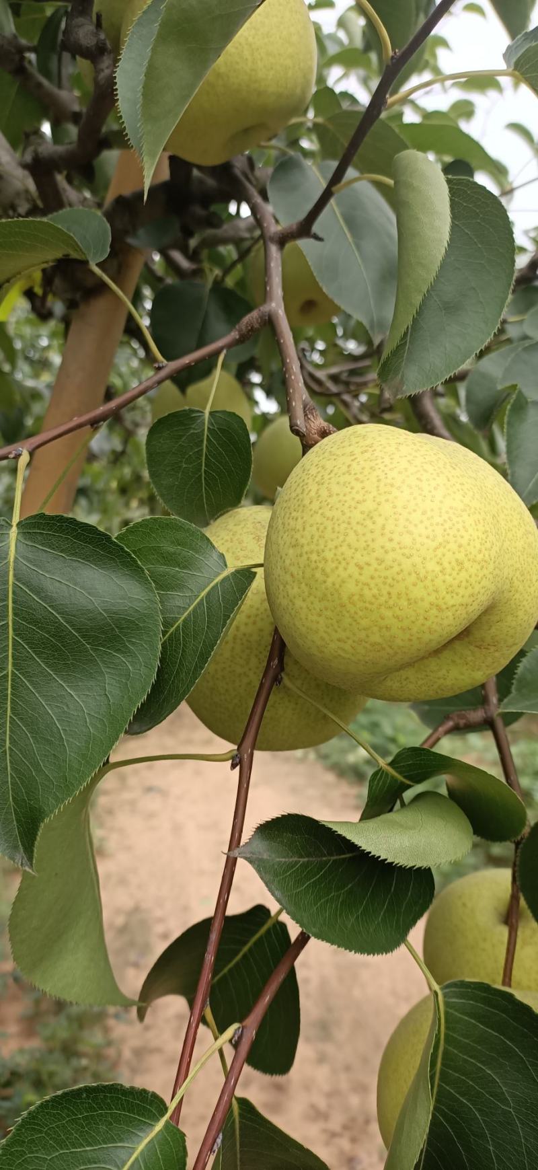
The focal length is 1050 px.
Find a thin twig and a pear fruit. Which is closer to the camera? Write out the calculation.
Thin twig: pixel (231, 861), depth: about 29.9 cm
Pear fruit: pixel (251, 658), depth: about 36.7 cm
Comparison: 29.9 < 36.7
Closer to the camera: thin twig
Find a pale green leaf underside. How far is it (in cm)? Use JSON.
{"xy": [417, 234], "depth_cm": 32.6}
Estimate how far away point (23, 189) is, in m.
0.50
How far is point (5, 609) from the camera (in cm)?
29.7
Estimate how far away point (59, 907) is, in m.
0.35
